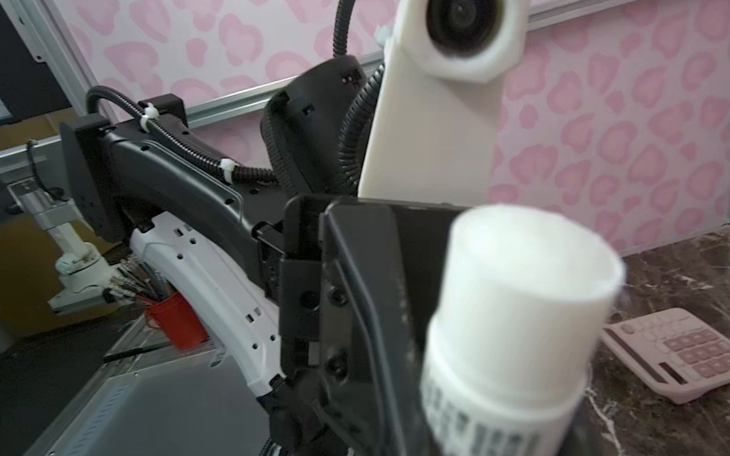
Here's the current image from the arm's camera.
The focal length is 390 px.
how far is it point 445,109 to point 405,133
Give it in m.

approximately 0.016 meters

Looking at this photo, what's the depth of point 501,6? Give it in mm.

approximately 104 millimeters

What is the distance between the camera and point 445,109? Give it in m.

approximately 0.130 meters

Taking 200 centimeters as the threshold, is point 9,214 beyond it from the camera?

no

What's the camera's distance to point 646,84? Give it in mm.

approximately 590 millimeters

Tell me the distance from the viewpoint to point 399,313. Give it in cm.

approximately 8.1 centimeters

